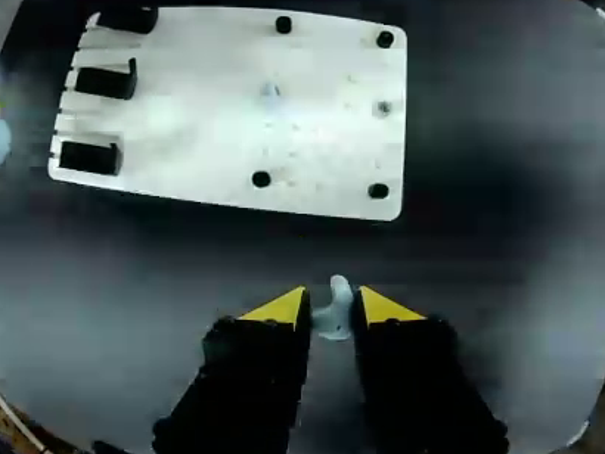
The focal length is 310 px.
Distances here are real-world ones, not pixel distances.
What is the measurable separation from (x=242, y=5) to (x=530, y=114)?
0.934 ft

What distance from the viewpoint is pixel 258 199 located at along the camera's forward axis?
0.215 meters

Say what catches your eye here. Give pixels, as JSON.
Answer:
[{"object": "earbud", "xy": [335, 298]}]

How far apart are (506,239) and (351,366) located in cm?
17.0

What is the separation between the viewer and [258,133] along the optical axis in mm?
212

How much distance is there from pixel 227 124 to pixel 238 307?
0.132 metres

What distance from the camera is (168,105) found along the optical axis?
208 mm

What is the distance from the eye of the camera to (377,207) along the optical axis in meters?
0.218

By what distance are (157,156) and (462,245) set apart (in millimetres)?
246

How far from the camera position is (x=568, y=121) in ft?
0.747

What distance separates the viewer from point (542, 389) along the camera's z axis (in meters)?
0.245

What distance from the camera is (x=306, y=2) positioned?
0.212 meters

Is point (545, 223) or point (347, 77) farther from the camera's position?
point (545, 223)

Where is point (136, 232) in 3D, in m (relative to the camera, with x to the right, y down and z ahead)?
(-0.129, 0.008, 0.219)

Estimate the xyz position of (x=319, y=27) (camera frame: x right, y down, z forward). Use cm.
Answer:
(0.9, -15.5, 20.7)

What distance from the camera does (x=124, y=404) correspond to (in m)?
0.230

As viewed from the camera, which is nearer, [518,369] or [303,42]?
[303,42]
